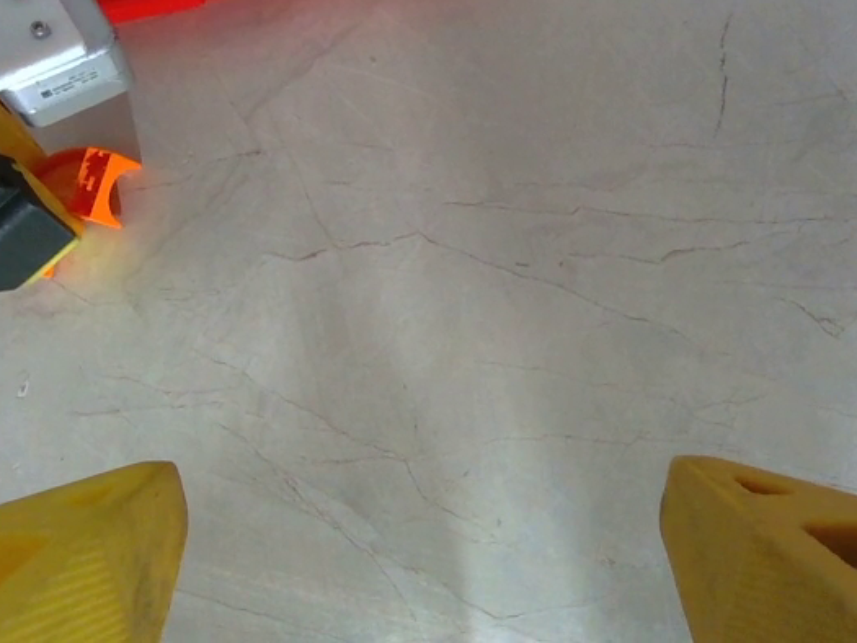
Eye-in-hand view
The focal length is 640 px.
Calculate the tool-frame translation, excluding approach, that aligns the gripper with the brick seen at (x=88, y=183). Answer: 145 millimeters to the left / 24 millimeters down
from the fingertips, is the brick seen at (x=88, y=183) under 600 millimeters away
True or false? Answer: true
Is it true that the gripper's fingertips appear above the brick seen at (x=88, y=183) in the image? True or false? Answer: false
